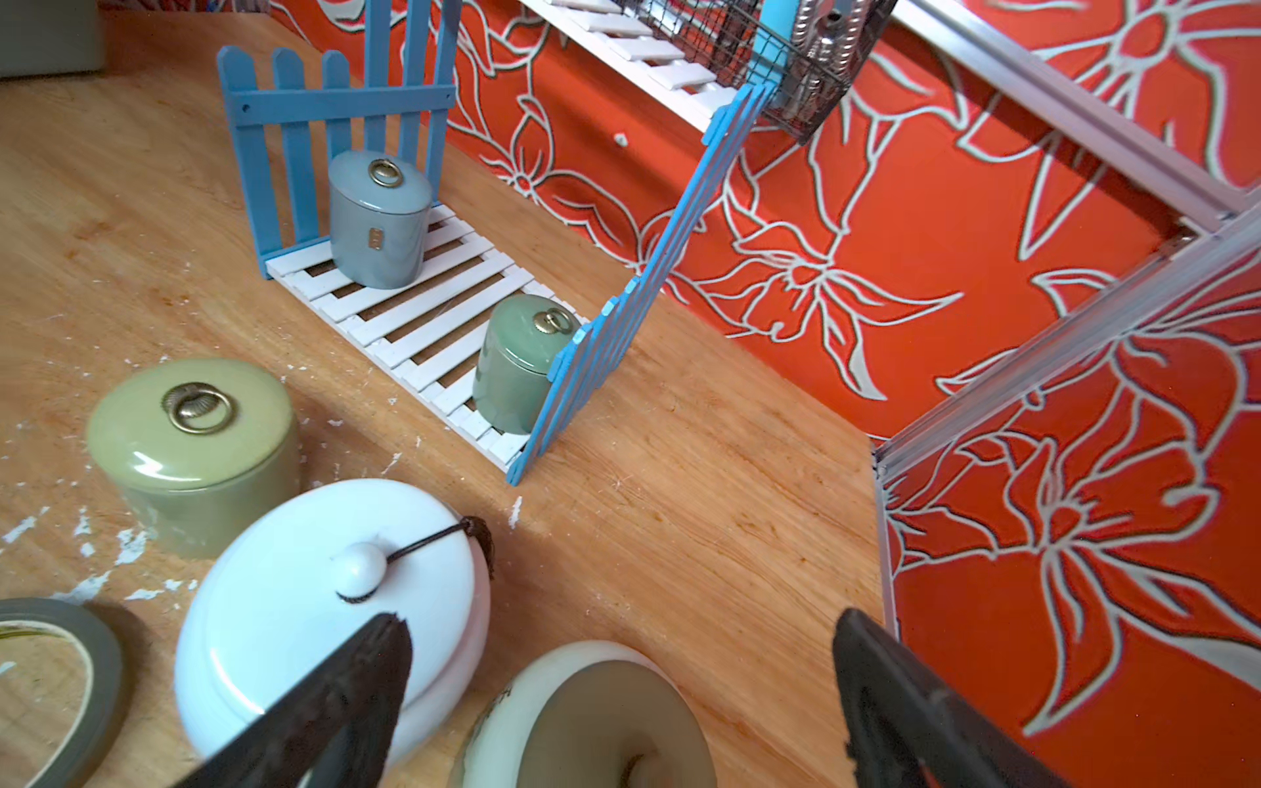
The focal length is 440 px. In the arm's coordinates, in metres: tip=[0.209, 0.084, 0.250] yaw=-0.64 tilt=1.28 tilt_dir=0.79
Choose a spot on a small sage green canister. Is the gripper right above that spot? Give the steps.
Small sage green canister: pixel (194, 431)
Spot straight below the gripper: (464, 756)
Offset right in the image ≈ -0.163 m
Offset up in the image ≈ 0.103 m
Image right, in the arm's axes = (cos(yaw), sin(yaw)) = (cos(-0.64), sin(-0.64)) = (0.802, -0.597)
Image up, in the arm's axes = (-sin(yaw), cos(yaw)) = (0.597, 0.802)
Move = offset right × image right + offset up × image up = -0.163 × (0.802, -0.597) + 0.103 × (0.597, 0.802) = (-0.069, 0.180) m
New position = tip + move = (0.209, 0.084) + (-0.069, 0.180) = (0.140, 0.264) m
Distance to move = √((-0.069)² + 0.180²) = 0.193 m
Lined up (within 0.02 m)? 0.193 ≥ 0.02, so no
